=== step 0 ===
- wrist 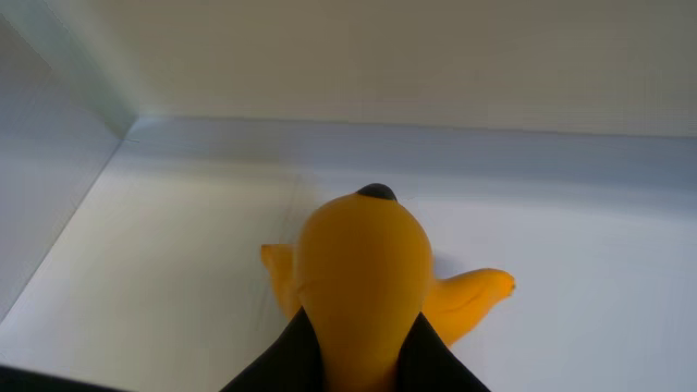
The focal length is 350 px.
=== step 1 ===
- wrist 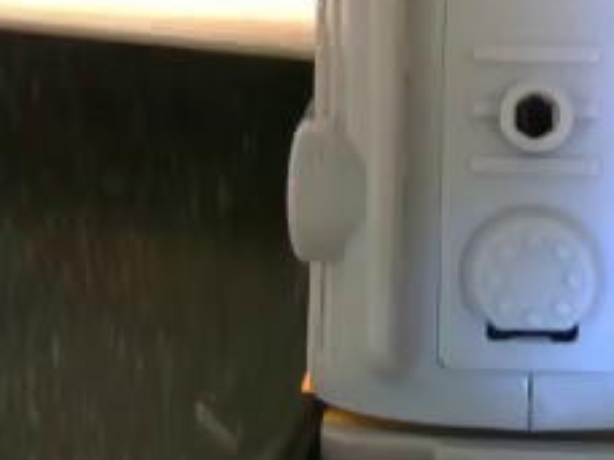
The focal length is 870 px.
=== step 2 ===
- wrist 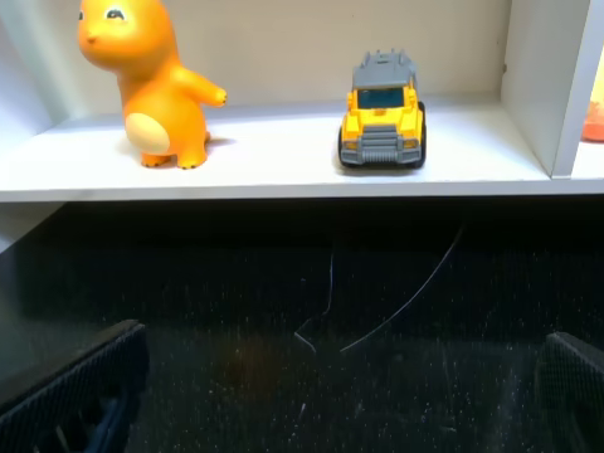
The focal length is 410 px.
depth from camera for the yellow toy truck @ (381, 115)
28.4 cm
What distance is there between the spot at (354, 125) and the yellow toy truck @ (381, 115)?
2.1 cm
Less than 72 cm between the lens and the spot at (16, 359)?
Yes
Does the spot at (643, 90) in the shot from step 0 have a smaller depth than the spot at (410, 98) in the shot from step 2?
Yes
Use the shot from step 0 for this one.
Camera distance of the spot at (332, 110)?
26.9 cm
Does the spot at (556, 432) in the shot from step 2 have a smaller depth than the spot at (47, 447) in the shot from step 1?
Yes
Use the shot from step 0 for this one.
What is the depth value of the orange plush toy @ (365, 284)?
8.7 cm
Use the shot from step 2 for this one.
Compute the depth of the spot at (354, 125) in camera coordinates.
28.7 cm
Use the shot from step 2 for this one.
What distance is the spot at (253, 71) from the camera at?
46.7 cm
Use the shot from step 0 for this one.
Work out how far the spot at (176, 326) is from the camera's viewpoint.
20.4 cm
